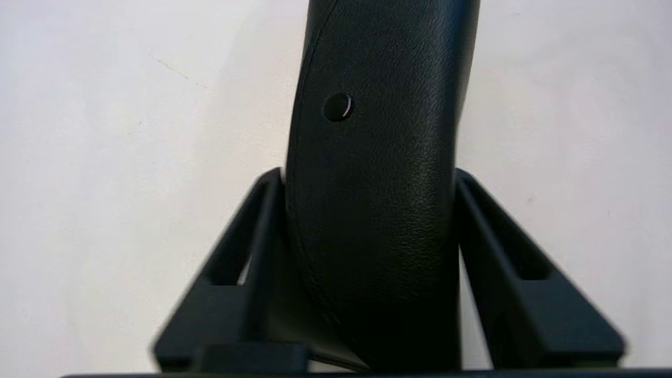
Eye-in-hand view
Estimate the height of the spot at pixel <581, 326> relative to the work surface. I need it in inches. 2.6
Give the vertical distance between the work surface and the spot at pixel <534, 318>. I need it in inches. 2.5
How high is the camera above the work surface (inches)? 5.4
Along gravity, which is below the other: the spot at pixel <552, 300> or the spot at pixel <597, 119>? spot at pixel <597, 119>
